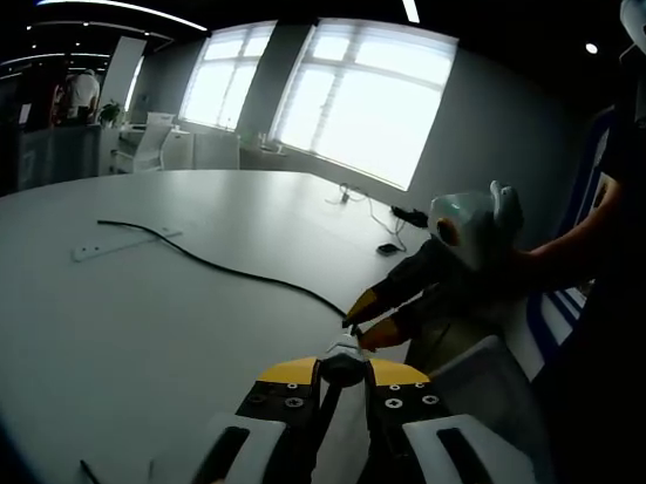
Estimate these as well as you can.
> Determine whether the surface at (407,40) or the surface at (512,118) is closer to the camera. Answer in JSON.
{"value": "surface at (512,118)"}
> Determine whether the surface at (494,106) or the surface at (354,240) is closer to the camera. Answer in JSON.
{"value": "surface at (354,240)"}
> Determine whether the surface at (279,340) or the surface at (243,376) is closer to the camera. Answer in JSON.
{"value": "surface at (243,376)"}
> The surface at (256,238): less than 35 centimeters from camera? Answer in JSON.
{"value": false}
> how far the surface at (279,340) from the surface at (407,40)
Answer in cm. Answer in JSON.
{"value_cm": 303.6}
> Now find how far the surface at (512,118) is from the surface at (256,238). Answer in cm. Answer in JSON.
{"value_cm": 245.2}
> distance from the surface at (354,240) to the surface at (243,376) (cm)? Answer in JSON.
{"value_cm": 69.0}
